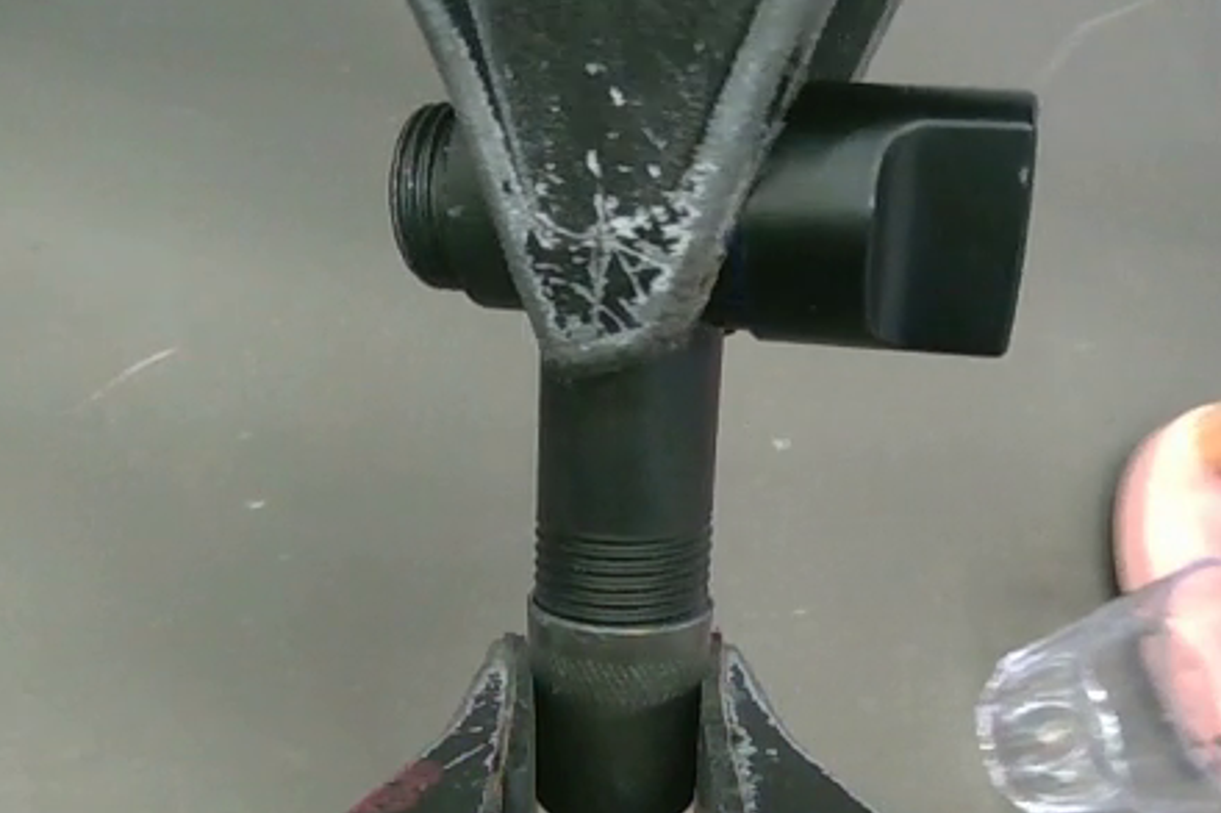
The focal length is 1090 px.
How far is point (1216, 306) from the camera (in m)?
0.562
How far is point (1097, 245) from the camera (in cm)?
53.4
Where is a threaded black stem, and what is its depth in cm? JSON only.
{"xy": [423, 142], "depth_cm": 11.2}
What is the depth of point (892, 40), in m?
0.520
